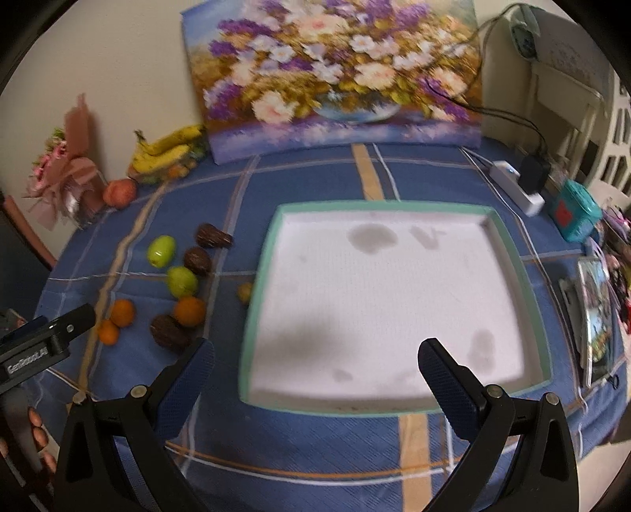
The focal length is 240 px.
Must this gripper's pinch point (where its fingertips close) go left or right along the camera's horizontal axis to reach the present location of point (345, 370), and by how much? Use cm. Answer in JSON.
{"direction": "right", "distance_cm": 2.6}

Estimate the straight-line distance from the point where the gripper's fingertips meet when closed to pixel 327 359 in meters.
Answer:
0.089

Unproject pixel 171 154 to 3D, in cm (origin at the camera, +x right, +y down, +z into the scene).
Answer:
(-31.5, -25.5, 42.1)

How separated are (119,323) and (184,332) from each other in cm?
11.7

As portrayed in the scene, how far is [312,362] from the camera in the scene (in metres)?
0.207

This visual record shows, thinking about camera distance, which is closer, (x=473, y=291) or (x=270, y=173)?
(x=473, y=291)

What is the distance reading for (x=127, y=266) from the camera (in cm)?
31.8

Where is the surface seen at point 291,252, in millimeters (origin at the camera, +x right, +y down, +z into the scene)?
(-27, -21, 284)

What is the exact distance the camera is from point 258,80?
0.342 meters

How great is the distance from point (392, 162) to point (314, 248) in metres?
0.228

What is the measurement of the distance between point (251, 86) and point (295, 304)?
16.22 inches

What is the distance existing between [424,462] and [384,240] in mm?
240

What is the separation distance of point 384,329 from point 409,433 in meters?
0.101

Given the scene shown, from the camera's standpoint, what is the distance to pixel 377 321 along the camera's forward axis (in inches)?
8.69

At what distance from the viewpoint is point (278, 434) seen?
0.170 meters

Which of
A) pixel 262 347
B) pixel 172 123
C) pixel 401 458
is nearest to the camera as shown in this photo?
pixel 401 458

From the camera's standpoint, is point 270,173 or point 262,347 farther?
point 270,173

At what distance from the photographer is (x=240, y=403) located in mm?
191

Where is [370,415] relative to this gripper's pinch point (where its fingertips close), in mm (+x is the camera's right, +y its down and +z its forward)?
(43, 79, 34)

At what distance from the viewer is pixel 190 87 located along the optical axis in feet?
1.256

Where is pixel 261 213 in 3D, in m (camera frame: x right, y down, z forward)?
(-0.075, -0.082, 0.333)

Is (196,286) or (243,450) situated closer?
(243,450)

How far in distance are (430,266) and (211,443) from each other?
289 millimetres

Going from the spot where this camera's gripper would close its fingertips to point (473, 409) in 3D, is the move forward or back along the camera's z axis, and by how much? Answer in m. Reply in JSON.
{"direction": "back", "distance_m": 0.074}

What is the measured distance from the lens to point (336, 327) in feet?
0.732

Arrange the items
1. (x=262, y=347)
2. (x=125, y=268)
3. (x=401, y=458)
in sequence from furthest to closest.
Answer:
1. (x=125, y=268)
2. (x=262, y=347)
3. (x=401, y=458)

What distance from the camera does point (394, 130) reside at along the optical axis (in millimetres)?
400
